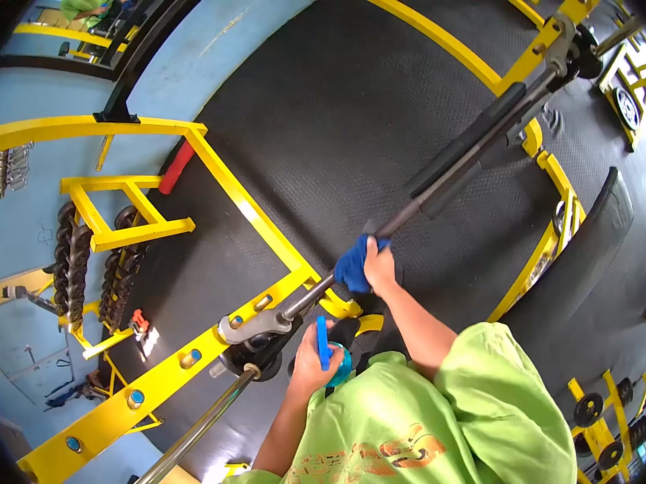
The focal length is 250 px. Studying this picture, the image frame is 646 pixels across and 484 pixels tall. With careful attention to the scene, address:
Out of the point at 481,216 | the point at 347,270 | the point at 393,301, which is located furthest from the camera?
the point at 481,216

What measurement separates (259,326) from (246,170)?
0.931 meters

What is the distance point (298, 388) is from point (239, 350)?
0.379 meters

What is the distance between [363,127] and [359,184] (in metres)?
0.273

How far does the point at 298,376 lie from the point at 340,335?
612 mm

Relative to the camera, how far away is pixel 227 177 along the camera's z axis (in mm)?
1083

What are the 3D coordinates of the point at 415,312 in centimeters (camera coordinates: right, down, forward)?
(16.4, 12.5, 40.8)

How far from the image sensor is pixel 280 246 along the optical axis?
1047 mm

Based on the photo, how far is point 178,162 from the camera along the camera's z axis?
1.280 m

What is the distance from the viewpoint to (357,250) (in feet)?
1.836

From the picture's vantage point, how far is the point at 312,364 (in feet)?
1.243

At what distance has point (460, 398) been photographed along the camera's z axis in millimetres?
200

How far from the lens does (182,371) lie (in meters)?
0.381

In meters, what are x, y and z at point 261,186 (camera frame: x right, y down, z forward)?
(-0.324, -0.290, 1.256)

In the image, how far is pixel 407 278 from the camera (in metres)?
1.145

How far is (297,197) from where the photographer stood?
1.206 meters

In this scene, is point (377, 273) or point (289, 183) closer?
point (377, 273)

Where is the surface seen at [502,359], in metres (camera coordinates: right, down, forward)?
(0.205, 0.136, 0.207)

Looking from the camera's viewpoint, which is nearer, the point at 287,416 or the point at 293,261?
the point at 287,416

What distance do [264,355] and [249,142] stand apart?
1.064 m

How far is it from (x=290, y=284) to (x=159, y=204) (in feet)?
3.899

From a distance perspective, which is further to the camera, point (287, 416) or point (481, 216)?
point (481, 216)

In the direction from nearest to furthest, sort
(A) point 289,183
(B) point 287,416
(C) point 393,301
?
(B) point 287,416, (C) point 393,301, (A) point 289,183
